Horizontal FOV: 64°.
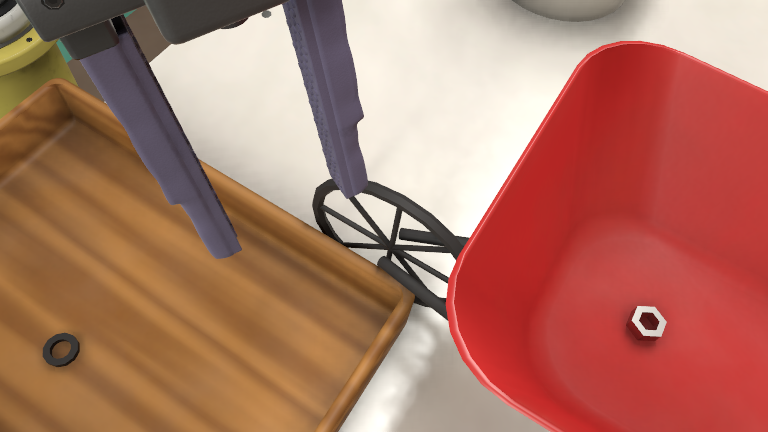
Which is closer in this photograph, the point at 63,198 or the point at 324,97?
the point at 324,97

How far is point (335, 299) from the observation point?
0.433 metres

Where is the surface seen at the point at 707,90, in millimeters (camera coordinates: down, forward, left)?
(-61, 298, -158)

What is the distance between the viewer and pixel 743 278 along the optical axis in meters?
0.328

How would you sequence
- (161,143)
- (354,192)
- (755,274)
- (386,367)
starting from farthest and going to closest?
(386,367) → (755,274) → (354,192) → (161,143)

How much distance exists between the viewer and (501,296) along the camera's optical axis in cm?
26.9

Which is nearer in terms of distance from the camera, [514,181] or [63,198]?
[514,181]

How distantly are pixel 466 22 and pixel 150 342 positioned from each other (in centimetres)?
40.8

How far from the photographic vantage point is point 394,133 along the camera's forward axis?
52.0 cm

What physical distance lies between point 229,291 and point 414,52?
285mm

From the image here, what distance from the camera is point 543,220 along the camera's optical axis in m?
0.291

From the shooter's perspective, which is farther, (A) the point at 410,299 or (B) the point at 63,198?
(B) the point at 63,198

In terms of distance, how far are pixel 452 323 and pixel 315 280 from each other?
0.767 ft

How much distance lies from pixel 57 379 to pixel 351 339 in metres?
0.190

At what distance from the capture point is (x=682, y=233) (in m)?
0.334

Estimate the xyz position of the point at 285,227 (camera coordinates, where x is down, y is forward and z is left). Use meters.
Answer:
(0.008, 0.421, 0.068)

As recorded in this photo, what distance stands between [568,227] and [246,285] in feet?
0.747

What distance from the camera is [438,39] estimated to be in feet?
1.904

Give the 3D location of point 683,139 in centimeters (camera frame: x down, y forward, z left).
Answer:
(-3.9, 31.2, -15.4)

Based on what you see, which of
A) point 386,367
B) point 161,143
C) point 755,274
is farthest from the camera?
point 386,367

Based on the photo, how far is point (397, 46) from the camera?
57.1 centimetres

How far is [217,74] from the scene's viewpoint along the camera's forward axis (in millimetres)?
536

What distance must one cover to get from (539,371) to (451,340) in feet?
0.476
